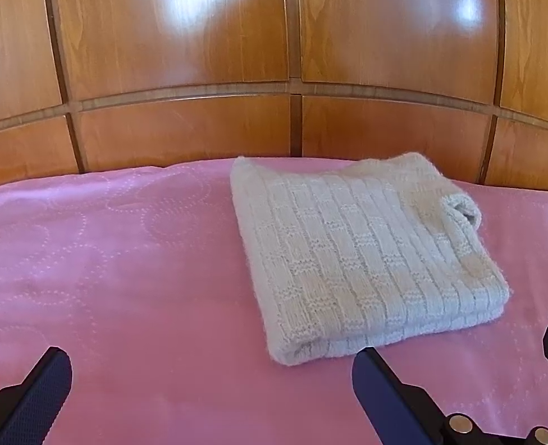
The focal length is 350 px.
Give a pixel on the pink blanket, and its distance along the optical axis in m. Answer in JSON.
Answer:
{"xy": [73, 285], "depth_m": 0.309}

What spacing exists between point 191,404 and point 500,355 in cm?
25.8

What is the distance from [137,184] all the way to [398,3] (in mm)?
517

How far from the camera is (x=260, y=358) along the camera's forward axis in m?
0.245

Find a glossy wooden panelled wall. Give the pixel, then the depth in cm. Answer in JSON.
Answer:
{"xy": [213, 50], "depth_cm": 48.1}

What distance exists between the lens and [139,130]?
1.781ft

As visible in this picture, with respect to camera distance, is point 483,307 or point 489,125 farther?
point 489,125

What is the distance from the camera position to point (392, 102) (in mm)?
551

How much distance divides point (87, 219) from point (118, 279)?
0.476ft

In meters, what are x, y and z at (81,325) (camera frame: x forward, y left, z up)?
(0.264, 0.170, -0.090)

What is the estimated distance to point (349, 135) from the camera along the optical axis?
58.0 centimetres

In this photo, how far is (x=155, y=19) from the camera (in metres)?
0.440

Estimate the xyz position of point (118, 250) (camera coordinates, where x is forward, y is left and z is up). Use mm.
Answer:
(362, 174, -30)

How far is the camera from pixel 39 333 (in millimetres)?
249

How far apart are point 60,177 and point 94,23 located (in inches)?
11.02

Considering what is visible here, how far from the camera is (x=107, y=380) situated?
0.718 ft

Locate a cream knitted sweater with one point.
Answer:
(359, 257)

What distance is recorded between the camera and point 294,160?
564 mm

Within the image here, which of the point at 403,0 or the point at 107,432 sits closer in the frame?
the point at 107,432

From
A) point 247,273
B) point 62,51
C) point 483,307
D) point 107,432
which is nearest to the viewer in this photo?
point 107,432
